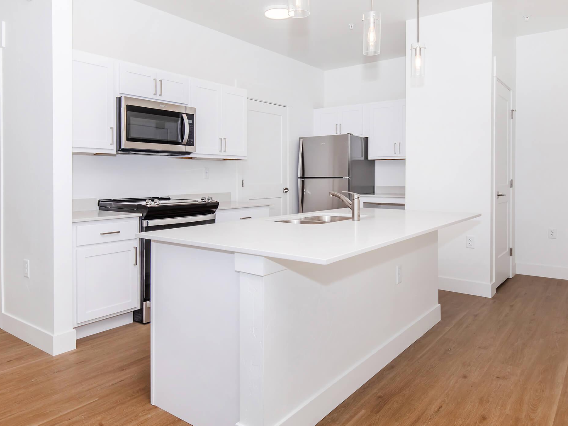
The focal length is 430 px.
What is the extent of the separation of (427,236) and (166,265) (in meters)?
1.91

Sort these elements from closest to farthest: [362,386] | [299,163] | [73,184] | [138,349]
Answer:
1. [362,386]
2. [138,349]
3. [73,184]
4. [299,163]

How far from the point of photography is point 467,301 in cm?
395

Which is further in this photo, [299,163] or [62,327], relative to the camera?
[299,163]

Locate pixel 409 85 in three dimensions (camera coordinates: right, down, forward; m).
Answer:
(1.26, -1.29, 4.45)

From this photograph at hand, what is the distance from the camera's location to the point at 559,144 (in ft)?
15.7

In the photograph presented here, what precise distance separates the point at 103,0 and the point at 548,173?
4.75 meters

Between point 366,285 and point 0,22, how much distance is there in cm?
305

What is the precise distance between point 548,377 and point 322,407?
1369 millimetres

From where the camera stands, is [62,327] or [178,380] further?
[62,327]

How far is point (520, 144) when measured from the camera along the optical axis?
499cm

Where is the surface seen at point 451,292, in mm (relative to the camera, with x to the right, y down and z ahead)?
(1617, 773, 4282)

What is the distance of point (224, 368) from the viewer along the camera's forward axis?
178 cm

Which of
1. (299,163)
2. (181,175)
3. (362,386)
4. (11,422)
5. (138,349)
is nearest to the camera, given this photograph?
(11,422)

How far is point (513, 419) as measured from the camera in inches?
79.3

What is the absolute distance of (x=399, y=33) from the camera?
15.4 feet

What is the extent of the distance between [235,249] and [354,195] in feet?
4.22

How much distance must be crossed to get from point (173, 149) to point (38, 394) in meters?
2.10

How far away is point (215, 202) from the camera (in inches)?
145

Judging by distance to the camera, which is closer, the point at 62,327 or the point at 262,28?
the point at 62,327

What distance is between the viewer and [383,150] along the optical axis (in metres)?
5.35

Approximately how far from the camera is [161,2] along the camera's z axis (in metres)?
3.82

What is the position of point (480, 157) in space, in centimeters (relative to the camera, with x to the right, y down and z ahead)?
(180, -51, 408)
